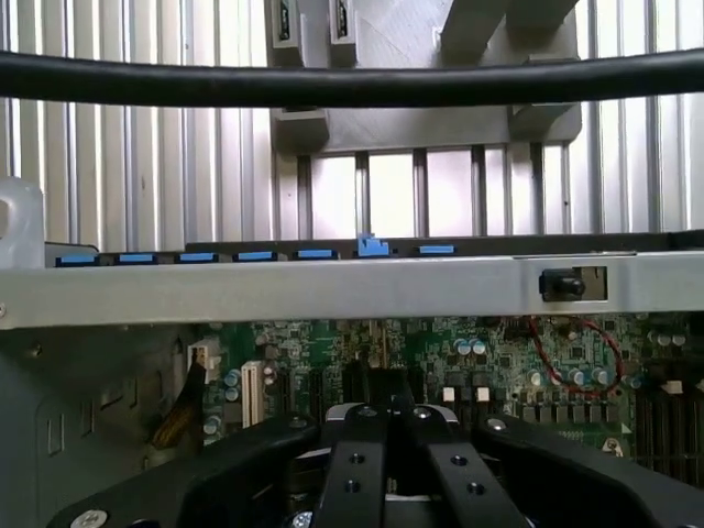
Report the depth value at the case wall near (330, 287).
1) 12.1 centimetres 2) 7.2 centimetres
1) 12.1 centimetres
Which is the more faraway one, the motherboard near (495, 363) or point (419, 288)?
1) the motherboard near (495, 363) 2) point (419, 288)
1) the motherboard near (495, 363)
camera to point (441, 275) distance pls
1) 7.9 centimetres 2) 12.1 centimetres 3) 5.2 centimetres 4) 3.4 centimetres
2) 12.1 centimetres
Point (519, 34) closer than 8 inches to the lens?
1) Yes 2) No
2) No
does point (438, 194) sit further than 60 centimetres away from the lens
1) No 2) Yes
1) No
